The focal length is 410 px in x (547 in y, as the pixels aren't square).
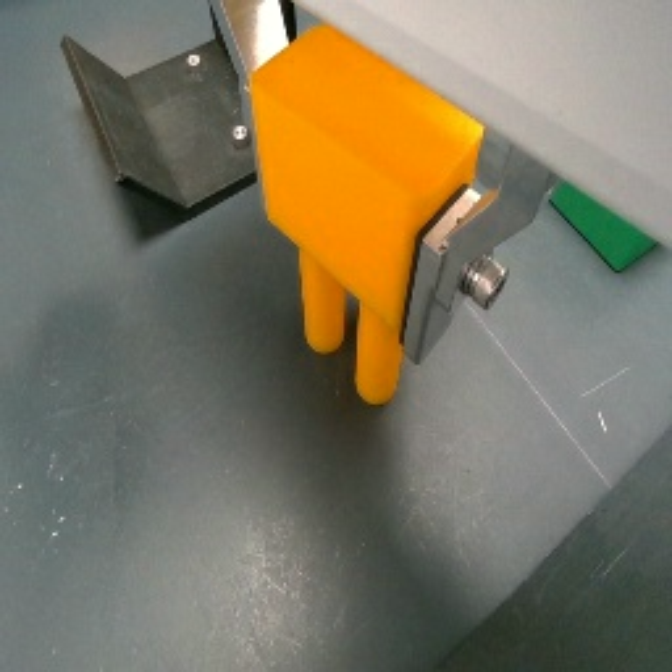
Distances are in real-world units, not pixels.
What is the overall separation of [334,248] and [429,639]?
0.110 meters

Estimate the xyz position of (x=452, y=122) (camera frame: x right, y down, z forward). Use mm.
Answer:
(36, -47, 119)

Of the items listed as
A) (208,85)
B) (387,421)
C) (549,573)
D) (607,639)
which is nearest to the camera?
(607,639)

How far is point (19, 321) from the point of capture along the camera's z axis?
0.207 meters

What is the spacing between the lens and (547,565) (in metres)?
0.147

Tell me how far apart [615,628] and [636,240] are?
146 mm

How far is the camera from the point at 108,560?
159 mm

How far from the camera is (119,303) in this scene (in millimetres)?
211

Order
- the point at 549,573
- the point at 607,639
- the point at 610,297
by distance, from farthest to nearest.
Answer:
the point at 610,297, the point at 549,573, the point at 607,639

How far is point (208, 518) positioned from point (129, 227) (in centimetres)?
14.0

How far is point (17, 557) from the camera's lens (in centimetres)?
16.0

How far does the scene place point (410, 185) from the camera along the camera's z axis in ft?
0.357

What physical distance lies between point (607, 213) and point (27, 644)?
0.955ft

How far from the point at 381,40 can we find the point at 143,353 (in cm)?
16.5

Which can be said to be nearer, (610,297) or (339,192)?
(339,192)

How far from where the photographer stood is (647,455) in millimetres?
172

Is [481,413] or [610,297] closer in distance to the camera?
[481,413]

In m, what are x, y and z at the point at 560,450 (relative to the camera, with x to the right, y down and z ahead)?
(0.100, 0.037, 0.175)

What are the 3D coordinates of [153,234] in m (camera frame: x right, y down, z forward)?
(-0.099, -0.043, 0.231)

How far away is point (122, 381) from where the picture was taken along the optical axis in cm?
19.2

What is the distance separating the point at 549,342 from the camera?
0.198 metres

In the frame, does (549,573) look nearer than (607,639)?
No
